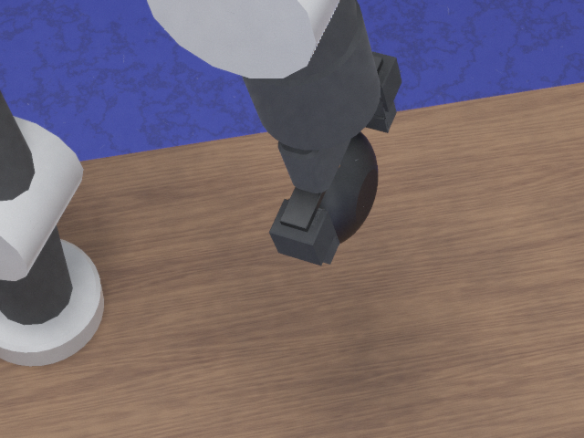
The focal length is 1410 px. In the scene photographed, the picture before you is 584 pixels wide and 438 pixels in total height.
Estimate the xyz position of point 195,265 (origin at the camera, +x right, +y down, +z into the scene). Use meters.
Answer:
(-0.089, 0.043, 1.309)

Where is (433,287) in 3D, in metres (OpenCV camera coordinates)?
(0.131, 0.063, 1.298)

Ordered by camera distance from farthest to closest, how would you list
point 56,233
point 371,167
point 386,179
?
point 386,179 → point 56,233 → point 371,167

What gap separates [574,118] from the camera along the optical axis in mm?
1401

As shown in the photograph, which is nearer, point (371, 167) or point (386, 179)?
point (371, 167)

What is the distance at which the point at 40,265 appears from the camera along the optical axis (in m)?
1.163

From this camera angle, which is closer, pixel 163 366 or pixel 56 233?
pixel 56 233

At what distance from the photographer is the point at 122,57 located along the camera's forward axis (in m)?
2.580

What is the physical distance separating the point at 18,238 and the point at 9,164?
5.9 cm

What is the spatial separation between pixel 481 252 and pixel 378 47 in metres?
1.324

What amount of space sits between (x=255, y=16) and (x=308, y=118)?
117mm

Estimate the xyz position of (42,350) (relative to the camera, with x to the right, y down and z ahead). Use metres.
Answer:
(-0.217, 0.115, 1.227)

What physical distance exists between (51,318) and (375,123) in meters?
0.443

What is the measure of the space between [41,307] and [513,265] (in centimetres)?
43.3

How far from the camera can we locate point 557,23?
262.9 cm

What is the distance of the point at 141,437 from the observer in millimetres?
1218

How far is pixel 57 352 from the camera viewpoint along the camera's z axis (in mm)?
1238

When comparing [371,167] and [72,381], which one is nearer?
[371,167]

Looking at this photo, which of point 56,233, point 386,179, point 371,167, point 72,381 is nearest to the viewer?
point 371,167

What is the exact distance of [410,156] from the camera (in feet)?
4.512

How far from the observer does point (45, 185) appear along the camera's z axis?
3.610ft

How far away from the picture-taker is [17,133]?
3.493 feet

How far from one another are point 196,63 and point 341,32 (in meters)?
1.866
